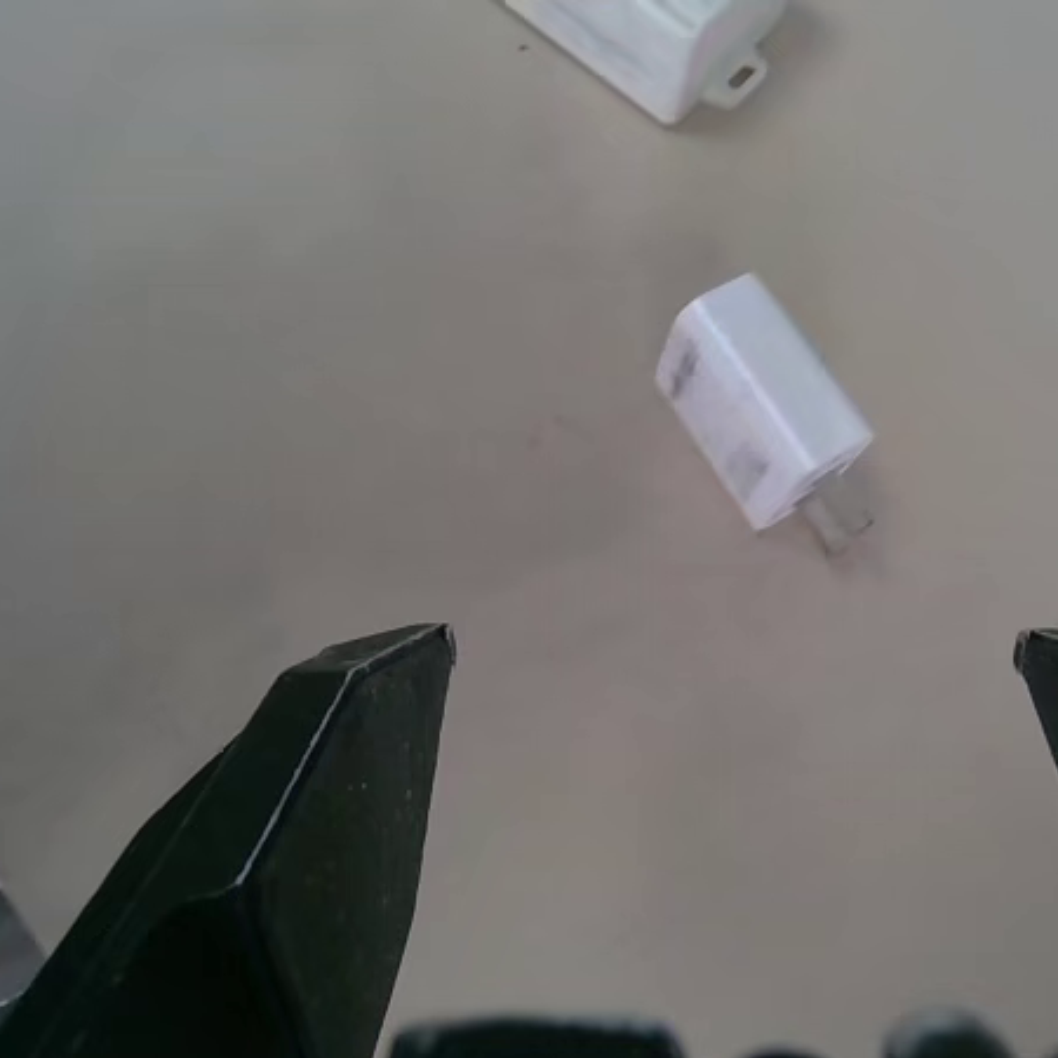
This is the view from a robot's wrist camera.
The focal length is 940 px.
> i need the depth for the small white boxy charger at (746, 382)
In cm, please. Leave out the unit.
20.0
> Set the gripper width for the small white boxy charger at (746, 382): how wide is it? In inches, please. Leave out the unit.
1.4
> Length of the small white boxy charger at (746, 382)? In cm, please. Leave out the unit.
6.8
